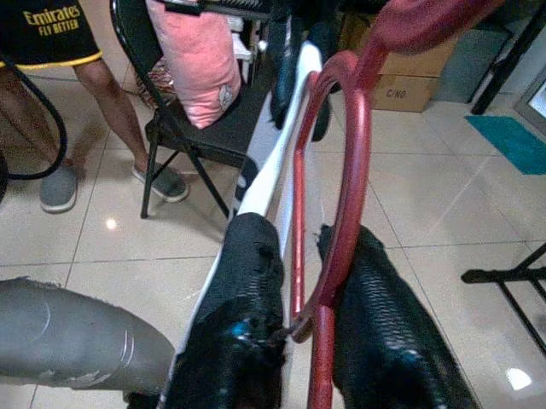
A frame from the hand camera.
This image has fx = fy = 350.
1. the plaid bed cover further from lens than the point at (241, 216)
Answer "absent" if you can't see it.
absent
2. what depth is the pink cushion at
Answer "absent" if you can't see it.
approximately 0.847 m
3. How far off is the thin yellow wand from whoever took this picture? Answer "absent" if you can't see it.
absent
